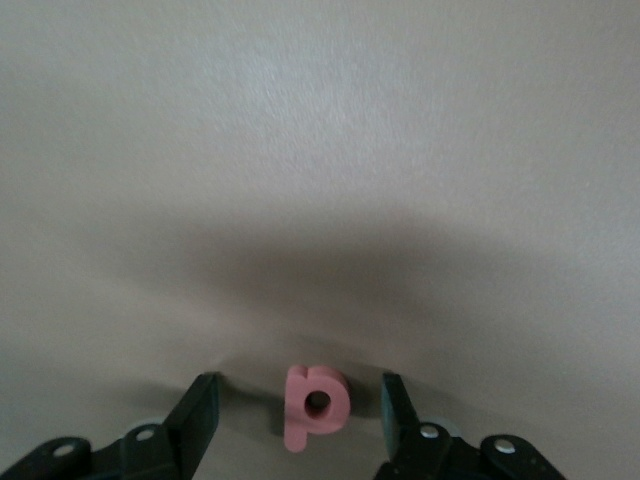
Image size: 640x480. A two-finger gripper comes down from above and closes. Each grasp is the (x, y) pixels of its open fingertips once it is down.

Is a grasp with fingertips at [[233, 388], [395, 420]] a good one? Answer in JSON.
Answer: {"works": true}

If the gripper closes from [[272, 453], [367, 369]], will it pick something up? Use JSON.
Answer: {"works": true}

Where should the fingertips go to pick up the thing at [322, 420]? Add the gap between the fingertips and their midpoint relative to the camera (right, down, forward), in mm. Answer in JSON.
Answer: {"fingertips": [[259, 404], [375, 409]], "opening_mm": 47, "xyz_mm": [-2, 65, 155]}

